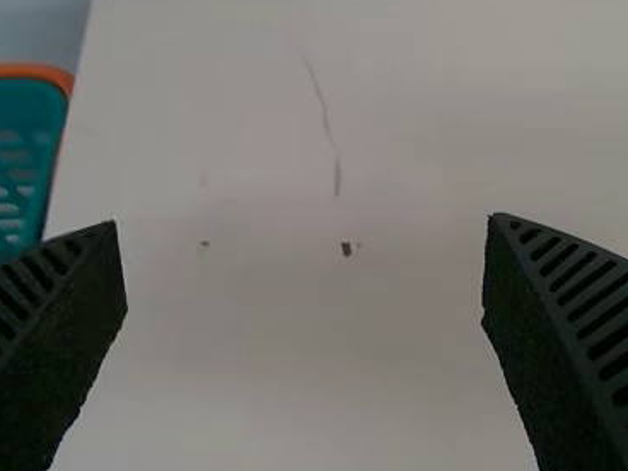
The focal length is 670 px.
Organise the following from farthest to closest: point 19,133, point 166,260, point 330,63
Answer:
point 19,133 → point 330,63 → point 166,260

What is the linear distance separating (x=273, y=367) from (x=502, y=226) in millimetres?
152

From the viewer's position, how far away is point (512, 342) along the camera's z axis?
0.117m

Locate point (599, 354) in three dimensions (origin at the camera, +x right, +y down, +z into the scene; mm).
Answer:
(41, 17, 92)

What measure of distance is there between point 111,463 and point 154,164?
5.12 inches

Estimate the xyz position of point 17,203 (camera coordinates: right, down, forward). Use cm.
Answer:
(-21.5, -2.3, 49.3)

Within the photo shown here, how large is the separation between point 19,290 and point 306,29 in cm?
26.3

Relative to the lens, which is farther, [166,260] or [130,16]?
[130,16]

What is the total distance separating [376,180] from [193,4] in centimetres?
14.8

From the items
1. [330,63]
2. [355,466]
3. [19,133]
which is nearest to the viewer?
[355,466]

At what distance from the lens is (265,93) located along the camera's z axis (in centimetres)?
32.3

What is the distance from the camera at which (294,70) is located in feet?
1.079

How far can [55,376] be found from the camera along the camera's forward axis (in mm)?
108

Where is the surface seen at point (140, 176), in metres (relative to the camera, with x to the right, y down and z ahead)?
(-0.078, -0.027, 0.303)

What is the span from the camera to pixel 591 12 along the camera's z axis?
0.338m

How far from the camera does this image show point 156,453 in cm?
24.4

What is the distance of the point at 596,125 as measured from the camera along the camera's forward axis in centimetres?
30.3

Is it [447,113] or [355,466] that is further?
[447,113]

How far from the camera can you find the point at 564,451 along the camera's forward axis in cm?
9.3

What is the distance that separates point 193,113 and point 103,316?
205 millimetres

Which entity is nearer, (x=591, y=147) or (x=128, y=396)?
(x=128, y=396)

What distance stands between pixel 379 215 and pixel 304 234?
0.033 m

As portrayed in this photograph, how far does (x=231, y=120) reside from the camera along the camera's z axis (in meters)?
0.315
